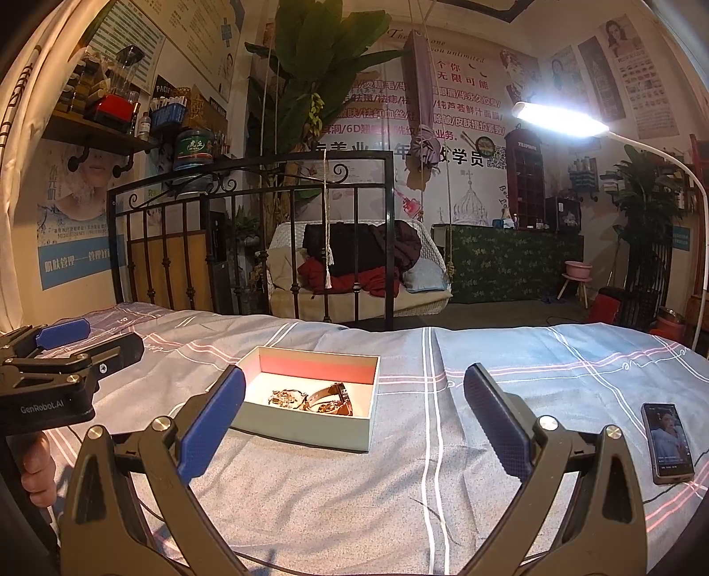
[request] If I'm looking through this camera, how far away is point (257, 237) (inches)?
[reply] 89.5 inches
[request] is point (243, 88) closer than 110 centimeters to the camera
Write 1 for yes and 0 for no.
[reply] 0
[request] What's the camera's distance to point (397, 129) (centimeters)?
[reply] 247.0 centimeters
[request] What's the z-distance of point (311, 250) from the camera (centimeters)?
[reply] 174.8 centimeters
